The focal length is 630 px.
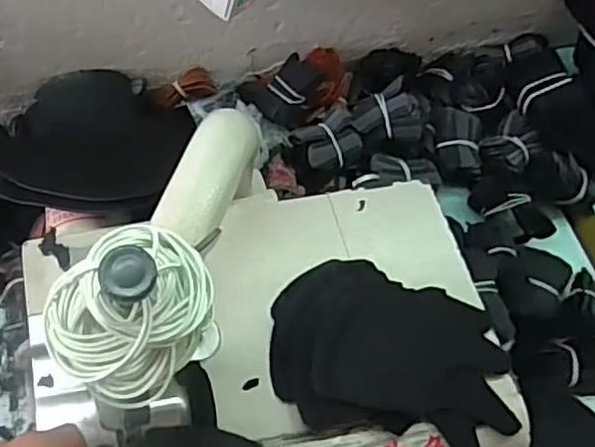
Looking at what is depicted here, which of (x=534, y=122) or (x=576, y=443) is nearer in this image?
(x=576, y=443)

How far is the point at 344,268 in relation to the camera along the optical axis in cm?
48.6

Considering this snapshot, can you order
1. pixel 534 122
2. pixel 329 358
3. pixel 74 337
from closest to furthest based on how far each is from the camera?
pixel 74 337
pixel 329 358
pixel 534 122

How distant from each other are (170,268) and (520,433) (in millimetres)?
340

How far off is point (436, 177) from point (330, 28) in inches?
7.39

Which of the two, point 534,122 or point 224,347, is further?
point 534,122

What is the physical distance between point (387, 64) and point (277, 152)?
6.52 inches

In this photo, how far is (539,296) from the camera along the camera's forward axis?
66.1 centimetres

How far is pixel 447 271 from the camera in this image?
0.53m

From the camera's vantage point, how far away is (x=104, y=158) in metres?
0.58

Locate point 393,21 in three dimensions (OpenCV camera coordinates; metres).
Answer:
(0.093, -0.212, 0.680)

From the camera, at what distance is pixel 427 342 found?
0.49 metres

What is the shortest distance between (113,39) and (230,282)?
0.26m

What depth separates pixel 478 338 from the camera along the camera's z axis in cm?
51.0

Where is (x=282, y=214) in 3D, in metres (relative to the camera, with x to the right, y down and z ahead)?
(-0.016, -0.008, 0.515)

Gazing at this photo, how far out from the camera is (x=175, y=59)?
0.62m

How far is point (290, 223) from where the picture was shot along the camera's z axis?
0.51 metres

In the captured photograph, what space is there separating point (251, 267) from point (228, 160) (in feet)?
0.39

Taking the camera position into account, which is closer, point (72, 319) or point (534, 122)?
point (72, 319)

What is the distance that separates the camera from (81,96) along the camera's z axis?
22.69 inches

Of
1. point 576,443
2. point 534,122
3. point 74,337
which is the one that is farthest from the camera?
point 534,122

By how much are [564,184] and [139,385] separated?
1.901 feet

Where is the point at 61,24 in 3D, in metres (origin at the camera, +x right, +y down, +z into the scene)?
(-0.209, -0.177, 0.516)
